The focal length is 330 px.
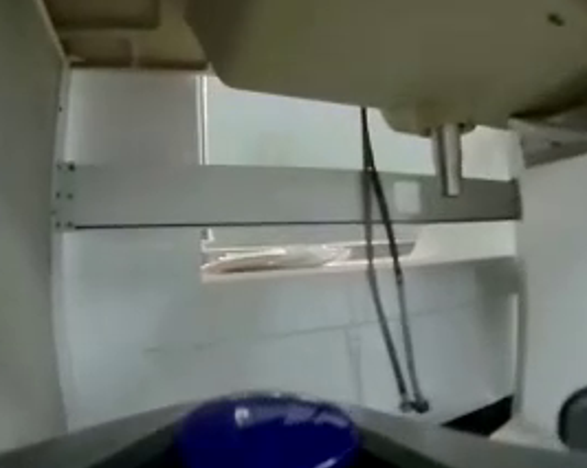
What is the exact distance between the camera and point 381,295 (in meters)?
0.544

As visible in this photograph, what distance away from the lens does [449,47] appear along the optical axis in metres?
0.277

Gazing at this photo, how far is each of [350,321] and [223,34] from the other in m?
0.468

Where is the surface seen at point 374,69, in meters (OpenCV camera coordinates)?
(0.085, -0.167, 0.317)

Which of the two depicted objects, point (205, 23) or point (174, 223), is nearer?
point (205, 23)

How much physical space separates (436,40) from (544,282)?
0.326 meters

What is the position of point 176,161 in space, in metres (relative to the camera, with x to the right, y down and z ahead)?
(-0.170, -0.108, 0.462)

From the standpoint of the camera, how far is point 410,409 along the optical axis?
1.515ft

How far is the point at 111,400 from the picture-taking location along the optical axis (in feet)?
1.327

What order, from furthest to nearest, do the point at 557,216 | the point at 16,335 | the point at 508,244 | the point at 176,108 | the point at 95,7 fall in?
the point at 508,244 → the point at 176,108 → the point at 557,216 → the point at 95,7 → the point at 16,335

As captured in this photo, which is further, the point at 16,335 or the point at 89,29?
the point at 89,29

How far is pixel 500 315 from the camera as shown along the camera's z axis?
0.701m

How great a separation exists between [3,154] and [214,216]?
0.265m

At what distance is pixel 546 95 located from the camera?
0.362 metres

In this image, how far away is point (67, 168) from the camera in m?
0.370

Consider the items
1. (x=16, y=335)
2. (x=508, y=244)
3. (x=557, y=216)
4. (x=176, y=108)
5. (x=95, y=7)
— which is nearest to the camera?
(x=16, y=335)

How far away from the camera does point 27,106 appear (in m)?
0.259

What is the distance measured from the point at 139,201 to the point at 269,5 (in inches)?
11.49

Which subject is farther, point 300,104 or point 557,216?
point 300,104

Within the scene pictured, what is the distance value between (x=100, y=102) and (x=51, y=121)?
9.9cm

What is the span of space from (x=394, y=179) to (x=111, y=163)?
0.444 meters

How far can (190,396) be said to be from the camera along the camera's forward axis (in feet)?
1.483

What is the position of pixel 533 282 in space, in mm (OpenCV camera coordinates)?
(319, 63, 398)
